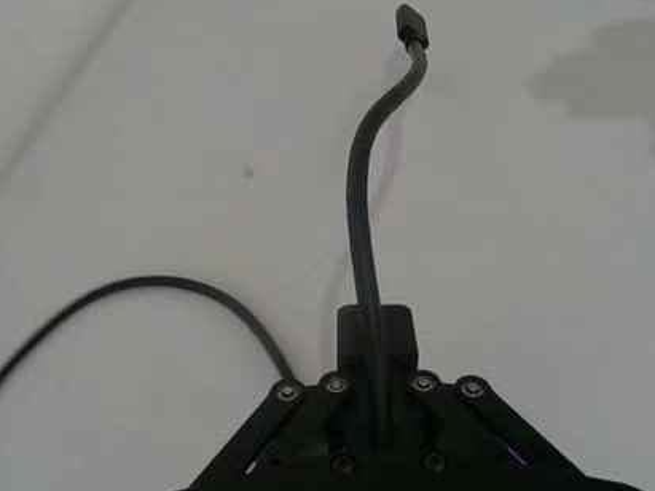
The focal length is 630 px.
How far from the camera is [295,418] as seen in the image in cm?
14.0

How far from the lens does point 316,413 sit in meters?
0.140

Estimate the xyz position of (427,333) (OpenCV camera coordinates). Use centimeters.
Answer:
(3.9, 3.5, 24.4)

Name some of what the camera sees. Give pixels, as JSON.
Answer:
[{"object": "cable", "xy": [359, 180]}]

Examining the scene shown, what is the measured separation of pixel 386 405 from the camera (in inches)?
5.68

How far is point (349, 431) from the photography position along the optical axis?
0.470 ft

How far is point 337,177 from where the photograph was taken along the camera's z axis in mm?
302

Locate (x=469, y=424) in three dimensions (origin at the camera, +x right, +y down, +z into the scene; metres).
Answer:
(0.031, 0.040, 0.136)

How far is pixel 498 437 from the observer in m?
0.133

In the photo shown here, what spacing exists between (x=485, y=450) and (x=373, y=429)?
0.026 meters

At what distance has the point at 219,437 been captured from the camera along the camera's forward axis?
0.262 meters

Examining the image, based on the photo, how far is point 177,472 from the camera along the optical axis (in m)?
0.260
